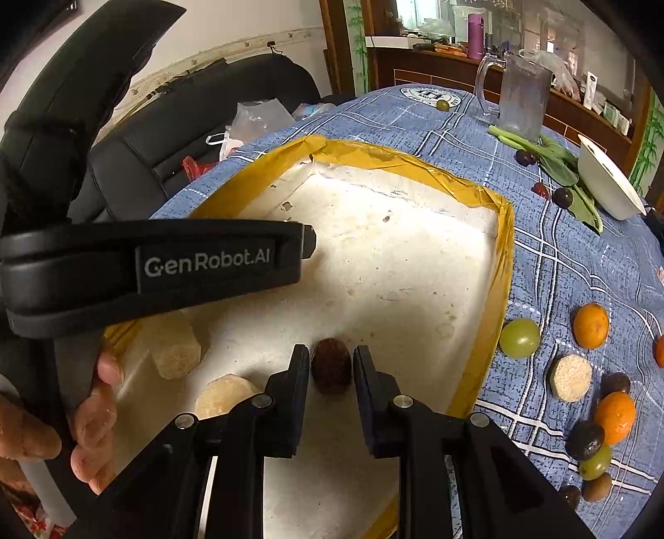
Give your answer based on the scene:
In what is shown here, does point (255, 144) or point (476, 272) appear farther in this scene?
point (255, 144)

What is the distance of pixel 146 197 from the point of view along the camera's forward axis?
64.8 cm

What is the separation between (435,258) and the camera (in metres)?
0.162

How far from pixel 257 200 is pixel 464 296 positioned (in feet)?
0.552

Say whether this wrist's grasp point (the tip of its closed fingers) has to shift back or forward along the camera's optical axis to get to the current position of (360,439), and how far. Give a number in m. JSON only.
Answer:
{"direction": "back", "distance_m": 0.020}

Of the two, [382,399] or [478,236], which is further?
[478,236]

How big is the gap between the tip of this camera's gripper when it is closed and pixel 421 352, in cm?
5.0

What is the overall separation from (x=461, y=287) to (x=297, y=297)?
105mm

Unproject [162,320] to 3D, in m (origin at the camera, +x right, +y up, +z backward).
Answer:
(-0.099, -0.021, -0.129)

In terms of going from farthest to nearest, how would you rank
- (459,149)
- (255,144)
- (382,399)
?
(255,144), (459,149), (382,399)

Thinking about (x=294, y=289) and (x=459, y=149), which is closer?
(x=294, y=289)

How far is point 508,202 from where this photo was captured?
13.6 cm

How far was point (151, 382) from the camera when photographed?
136 mm

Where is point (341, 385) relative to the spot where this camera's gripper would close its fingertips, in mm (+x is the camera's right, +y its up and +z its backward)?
(6, -13, 10)

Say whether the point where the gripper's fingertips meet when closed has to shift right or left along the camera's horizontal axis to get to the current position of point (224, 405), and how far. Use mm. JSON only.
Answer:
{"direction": "left", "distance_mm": 48}

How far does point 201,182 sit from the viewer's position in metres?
0.255

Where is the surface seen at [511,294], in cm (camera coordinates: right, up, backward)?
(12.1, -0.6, -13.7)

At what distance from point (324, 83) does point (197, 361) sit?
1.605 m

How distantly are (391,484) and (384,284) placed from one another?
0.117 meters

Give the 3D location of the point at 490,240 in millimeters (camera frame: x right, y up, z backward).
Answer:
(121, 34, -160)

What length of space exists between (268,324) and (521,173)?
31.8 centimetres

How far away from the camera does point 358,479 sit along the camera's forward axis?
0.097 meters

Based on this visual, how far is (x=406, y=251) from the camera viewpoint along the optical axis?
16.9cm

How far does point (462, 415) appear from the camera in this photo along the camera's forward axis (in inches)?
3.11

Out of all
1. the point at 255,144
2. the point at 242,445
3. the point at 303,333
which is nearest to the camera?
the point at 242,445

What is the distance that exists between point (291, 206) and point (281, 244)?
0.493 ft

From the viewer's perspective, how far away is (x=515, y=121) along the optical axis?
24.3 cm
